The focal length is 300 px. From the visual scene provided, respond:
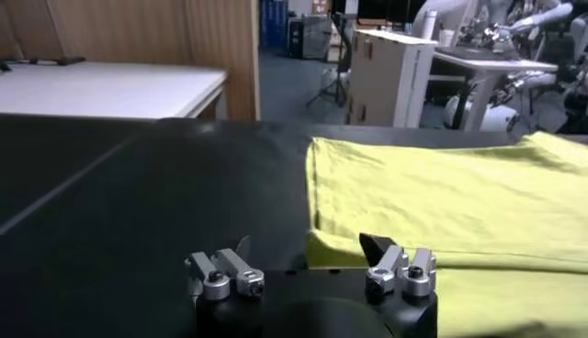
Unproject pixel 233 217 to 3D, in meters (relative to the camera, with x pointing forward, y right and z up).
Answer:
(0.333, -0.067, -0.052)

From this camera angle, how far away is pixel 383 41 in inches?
49.65

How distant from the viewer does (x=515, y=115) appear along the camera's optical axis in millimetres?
2601

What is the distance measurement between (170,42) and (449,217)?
130.4 centimetres

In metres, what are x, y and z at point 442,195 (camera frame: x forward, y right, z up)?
(0.379, 0.186, -0.031)

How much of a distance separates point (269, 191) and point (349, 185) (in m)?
0.103

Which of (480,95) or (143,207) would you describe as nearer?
(143,207)

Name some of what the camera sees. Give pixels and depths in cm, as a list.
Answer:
- shirt [441, 202]: 36.5 cm

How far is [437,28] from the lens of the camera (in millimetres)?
1694

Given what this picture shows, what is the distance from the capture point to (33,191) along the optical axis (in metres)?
0.364

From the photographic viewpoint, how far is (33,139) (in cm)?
49.4

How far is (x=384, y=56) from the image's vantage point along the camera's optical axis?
1.269 meters

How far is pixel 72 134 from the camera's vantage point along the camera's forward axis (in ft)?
1.680

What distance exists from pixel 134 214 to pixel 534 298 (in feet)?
1.250

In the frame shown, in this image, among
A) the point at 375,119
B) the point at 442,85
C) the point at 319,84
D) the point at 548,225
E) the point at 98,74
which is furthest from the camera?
the point at 319,84

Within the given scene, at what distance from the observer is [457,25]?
6.959ft

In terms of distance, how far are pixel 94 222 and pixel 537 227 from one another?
480 millimetres

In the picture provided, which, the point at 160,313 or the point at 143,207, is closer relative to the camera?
the point at 160,313
